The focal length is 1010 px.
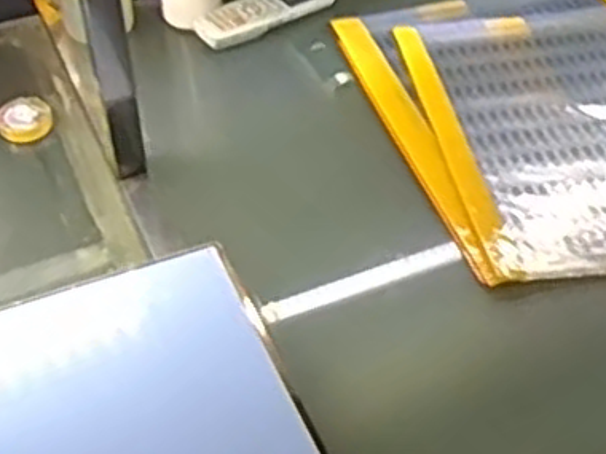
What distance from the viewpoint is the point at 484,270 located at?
876 mm

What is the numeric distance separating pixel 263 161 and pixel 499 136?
0.33 metres

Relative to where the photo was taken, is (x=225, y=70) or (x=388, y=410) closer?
(x=388, y=410)

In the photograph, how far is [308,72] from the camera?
1.18 m

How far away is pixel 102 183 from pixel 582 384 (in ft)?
1.56

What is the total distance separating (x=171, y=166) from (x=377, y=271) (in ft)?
0.96

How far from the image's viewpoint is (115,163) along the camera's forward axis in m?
0.97

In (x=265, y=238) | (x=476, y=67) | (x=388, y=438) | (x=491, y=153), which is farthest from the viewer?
(x=265, y=238)

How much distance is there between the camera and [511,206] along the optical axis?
938 millimetres

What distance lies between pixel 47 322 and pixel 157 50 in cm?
40.8

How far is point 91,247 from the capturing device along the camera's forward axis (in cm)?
91.9

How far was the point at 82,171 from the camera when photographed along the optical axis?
0.98m

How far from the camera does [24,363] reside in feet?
2.98

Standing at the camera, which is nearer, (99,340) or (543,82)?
(99,340)

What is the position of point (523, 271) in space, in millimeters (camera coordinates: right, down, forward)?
(192, 39, 881)

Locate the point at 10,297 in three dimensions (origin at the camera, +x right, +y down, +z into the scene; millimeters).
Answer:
(-252, 60, 875)

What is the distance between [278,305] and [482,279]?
39.5cm

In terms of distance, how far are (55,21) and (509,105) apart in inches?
20.20

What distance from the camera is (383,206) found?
4.167 feet

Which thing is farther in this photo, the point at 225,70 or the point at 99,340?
the point at 225,70

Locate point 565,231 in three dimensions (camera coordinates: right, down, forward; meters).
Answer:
(0.239, 0.004, 0.922)

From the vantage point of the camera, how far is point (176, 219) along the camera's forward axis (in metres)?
1.23

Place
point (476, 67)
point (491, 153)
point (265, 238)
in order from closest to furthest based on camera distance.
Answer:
point (491, 153), point (476, 67), point (265, 238)
